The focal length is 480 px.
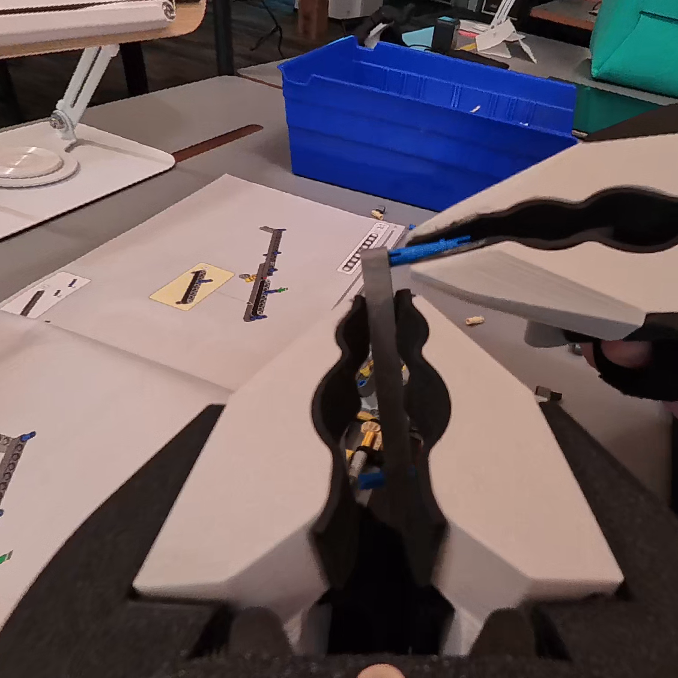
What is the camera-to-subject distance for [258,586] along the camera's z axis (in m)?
0.064

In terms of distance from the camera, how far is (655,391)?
0.148 meters

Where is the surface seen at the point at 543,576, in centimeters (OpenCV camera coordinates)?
(2.8, 3.2, 6.1)

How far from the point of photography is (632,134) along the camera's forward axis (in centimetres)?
14.3

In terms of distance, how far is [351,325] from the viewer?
12.1 cm

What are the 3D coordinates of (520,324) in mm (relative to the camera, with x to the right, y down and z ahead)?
(144, -11, 363)

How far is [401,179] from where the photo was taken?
489 mm

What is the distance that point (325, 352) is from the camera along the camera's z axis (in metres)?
0.112

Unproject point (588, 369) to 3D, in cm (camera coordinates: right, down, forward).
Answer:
(18.2, 2.2, 32.9)

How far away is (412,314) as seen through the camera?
12.4 centimetres

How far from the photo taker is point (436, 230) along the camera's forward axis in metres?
0.136

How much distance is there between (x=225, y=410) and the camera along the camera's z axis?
96mm

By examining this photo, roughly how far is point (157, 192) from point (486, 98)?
399 mm
